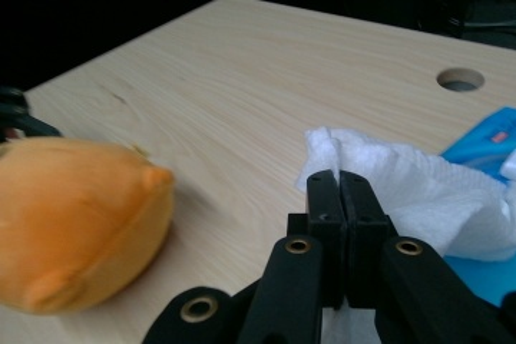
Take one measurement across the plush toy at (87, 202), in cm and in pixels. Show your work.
Real size ≈ 10.9 cm
Edges: (87, 141), (87, 307)
Size in pixels = 307 − 141 = 166 px
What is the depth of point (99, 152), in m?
0.209
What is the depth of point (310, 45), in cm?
46.3
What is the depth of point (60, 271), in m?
0.173
